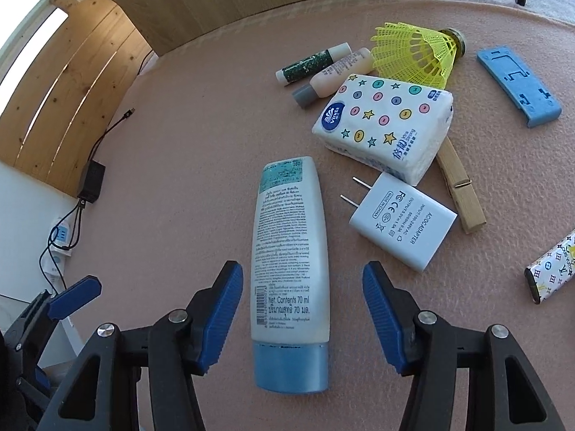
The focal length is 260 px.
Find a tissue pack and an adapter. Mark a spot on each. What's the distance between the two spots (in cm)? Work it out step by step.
Tissue pack: at (384, 122), depth ≈ 12.8 cm
Adapter: at (401, 227), depth ≈ 11.9 cm
Difference in the image plane ≈ 5.4 cm
Depth difference = 12.8 - 11.9 = 0.9 cm
Straight-line distance = √(difference in the image plane² + depth difference²) = √(5.4² + 0.9²) = 5.5 cm
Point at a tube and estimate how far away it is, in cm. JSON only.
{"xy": [290, 269], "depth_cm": 13.2}
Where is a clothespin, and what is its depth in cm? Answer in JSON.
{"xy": [462, 194], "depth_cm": 12.0}
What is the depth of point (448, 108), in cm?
11.7
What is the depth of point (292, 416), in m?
0.124
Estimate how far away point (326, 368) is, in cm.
11.8
